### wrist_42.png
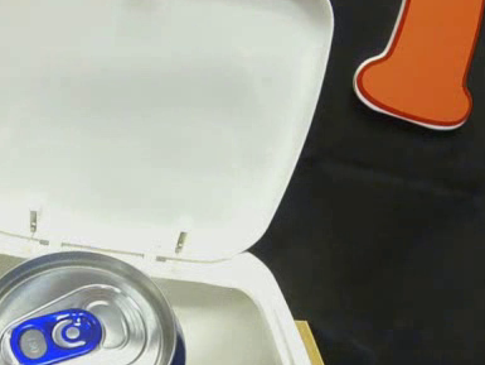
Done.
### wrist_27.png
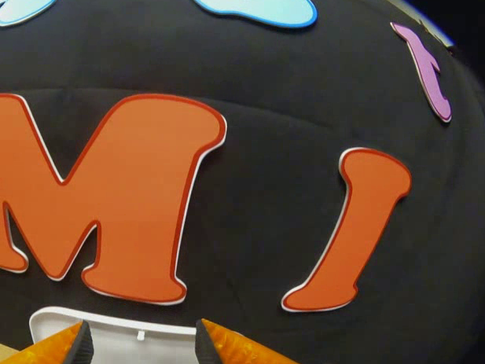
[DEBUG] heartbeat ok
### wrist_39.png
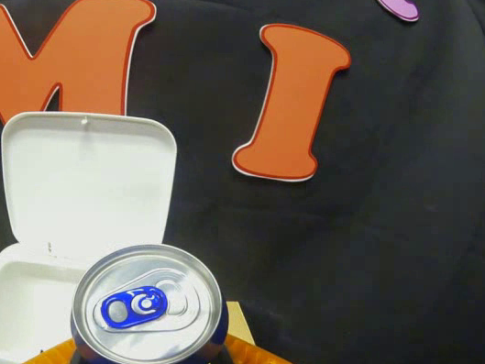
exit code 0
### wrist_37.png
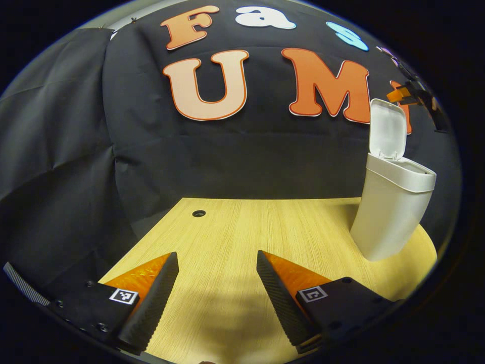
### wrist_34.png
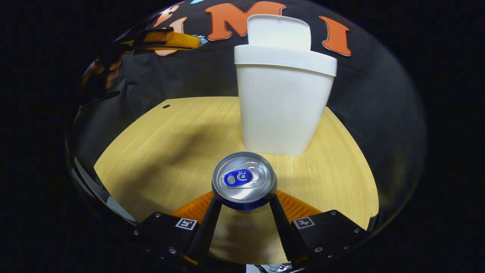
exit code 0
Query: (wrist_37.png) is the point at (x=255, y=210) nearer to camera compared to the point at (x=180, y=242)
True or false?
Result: false
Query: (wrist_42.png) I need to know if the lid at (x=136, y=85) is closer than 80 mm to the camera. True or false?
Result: false
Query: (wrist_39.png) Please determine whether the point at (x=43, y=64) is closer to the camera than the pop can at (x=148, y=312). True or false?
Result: false
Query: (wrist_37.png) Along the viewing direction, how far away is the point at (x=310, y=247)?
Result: The depth is 394 mm.
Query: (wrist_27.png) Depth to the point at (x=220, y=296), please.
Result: The depth is 319 mm.
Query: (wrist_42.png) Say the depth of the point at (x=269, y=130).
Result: Its depth is about 209 mm.
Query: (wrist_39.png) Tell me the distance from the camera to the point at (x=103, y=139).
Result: Its depth is about 262 mm.
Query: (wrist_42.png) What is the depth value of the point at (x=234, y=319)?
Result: I'd say 234 mm.
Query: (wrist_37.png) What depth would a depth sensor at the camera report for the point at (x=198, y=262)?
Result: That's 354 mm.
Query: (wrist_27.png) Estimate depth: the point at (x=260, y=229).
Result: It's 307 mm away.
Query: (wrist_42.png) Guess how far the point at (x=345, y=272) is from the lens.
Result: The depth is 531 mm.
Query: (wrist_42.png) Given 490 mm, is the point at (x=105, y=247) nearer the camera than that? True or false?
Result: true
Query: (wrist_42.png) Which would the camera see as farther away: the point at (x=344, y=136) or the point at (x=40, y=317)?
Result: The point at (x=344, y=136) lies farther out.
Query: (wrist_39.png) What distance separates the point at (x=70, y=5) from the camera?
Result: The depth is 293 mm.
